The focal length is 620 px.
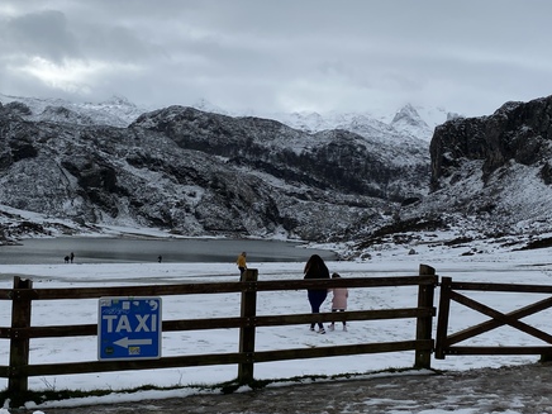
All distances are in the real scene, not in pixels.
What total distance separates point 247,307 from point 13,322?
3203 millimetres

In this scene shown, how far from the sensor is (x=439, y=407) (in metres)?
7.86

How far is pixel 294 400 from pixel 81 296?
3.14 meters

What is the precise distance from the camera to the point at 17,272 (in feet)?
137

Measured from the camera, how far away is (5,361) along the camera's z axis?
12.0m

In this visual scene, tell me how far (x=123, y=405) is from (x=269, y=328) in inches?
380

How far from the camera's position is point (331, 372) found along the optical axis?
1101 cm

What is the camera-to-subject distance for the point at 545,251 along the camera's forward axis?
5676 centimetres

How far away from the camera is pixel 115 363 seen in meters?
8.05

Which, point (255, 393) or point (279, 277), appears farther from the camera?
point (279, 277)

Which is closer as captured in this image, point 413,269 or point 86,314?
point 86,314

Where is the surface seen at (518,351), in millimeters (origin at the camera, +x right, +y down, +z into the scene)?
(4324, 2591, 11285)

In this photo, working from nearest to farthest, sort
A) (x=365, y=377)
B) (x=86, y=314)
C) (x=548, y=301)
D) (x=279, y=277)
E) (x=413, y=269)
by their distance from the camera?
(x=365, y=377) → (x=548, y=301) → (x=86, y=314) → (x=279, y=277) → (x=413, y=269)

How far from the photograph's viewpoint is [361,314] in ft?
31.6

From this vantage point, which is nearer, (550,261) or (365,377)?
(365,377)

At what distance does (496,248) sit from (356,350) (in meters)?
70.6

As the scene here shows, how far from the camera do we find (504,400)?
27.0ft

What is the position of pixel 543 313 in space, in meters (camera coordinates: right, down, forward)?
(8.98, 3.60, 21.31)

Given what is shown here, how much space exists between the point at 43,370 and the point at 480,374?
6785 mm

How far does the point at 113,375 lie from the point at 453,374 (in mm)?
5667

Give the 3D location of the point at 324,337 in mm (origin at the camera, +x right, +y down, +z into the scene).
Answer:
(1255, 3398, 16103)

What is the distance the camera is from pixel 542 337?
1153cm

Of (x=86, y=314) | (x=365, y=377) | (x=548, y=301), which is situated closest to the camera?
(x=365, y=377)
